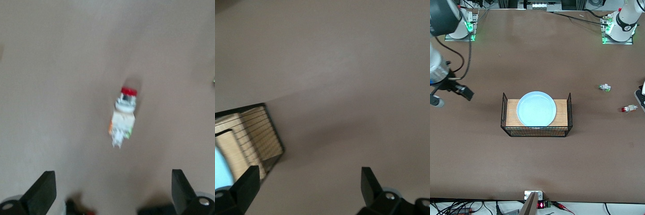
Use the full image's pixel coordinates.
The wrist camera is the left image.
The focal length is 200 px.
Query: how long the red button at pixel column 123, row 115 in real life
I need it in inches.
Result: 3.4 in.
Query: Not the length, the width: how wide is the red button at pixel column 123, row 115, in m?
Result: 0.033 m.
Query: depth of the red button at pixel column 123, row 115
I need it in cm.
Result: 27.1 cm.
